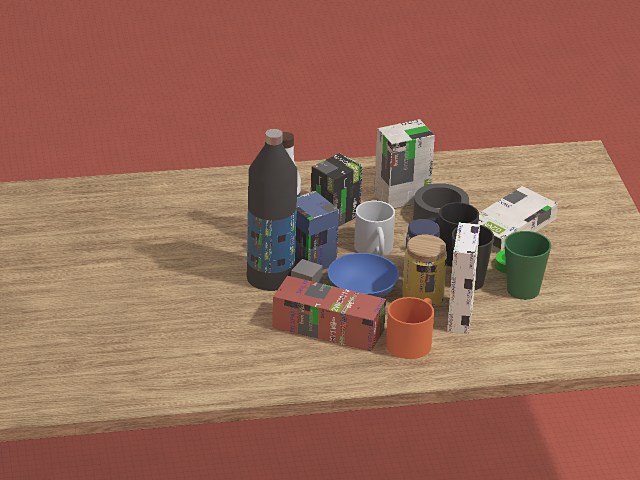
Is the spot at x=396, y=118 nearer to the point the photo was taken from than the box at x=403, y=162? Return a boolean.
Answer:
false
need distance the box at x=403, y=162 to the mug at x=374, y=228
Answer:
roughly 0.18 m
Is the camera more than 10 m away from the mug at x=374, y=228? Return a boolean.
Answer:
false
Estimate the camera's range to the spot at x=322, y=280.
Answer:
roughly 4.31 m
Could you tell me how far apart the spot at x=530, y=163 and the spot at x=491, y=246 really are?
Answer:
roughly 0.46 m
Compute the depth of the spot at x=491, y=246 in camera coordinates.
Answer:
roughly 4.26 m
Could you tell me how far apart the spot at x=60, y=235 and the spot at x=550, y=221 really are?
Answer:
roughly 0.94 m
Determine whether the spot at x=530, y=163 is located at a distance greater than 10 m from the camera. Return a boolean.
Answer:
false
